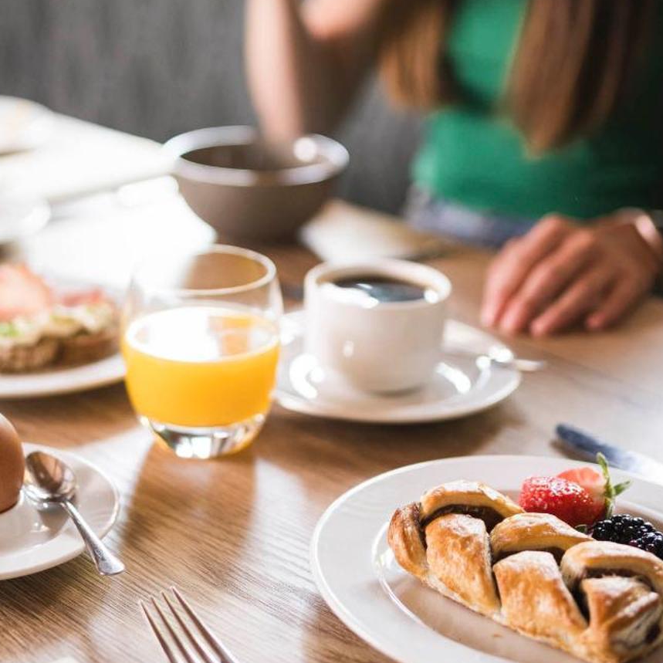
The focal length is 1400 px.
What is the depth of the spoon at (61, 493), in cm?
85.0
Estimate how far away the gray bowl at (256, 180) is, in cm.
136.4
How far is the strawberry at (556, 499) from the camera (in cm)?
77.0
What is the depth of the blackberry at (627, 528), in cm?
74.6
